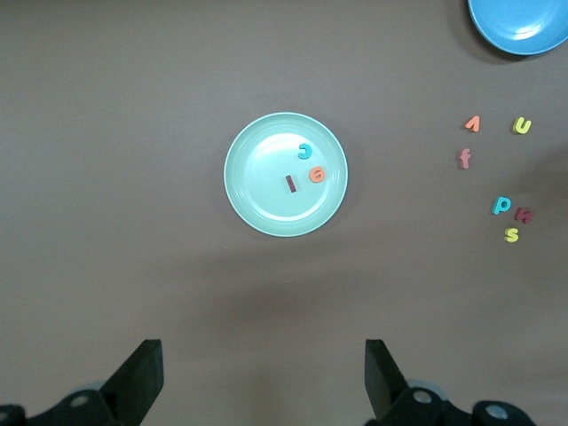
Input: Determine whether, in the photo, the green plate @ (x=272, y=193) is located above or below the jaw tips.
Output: above
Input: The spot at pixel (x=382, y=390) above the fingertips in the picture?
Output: no
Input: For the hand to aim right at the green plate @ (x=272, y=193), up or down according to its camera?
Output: up
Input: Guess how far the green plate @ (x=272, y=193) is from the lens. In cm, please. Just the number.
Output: 57.2
